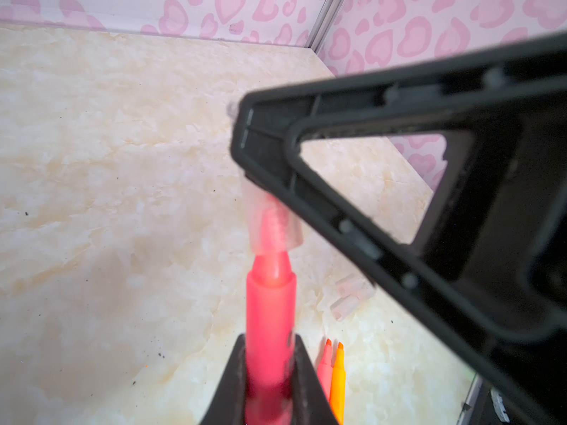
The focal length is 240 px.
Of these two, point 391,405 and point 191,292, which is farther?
point 391,405

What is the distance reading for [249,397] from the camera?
0.066 m

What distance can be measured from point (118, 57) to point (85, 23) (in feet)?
0.328

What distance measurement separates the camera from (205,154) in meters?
0.335

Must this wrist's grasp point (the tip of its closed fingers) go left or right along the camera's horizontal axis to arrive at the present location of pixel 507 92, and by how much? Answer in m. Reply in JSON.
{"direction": "right", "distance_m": 0.047}

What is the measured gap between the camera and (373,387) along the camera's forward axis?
0.278 meters

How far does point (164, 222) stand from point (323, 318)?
0.707 ft

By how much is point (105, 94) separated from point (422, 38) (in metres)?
0.639

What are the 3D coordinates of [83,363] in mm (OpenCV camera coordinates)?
(-161, 113, 179)

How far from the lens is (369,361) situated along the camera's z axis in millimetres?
292

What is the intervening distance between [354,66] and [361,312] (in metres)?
0.618

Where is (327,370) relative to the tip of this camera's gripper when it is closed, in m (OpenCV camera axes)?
(0.053, 0.104, 0.159)

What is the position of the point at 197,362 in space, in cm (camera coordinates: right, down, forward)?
(-8.0, 12.9, 21.4)

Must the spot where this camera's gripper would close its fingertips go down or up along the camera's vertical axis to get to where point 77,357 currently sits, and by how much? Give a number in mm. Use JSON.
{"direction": "down", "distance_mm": 58}

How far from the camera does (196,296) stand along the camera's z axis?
24.1 cm

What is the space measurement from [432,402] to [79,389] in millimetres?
372

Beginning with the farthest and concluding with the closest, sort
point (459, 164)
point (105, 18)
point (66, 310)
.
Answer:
1. point (105, 18)
2. point (66, 310)
3. point (459, 164)

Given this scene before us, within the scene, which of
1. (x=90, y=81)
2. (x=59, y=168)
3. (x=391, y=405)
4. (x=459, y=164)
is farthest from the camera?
(x=90, y=81)

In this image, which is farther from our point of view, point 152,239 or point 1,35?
point 1,35

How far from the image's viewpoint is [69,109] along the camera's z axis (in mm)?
276

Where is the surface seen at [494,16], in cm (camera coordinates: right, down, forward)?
(38.9, -34.0, 46.9)

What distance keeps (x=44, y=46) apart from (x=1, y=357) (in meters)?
0.368

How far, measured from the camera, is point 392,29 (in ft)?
1.925

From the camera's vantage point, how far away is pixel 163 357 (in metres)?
0.204

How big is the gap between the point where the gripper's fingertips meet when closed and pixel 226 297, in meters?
0.172

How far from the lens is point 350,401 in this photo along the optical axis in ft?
0.850

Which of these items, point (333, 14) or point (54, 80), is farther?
point (333, 14)
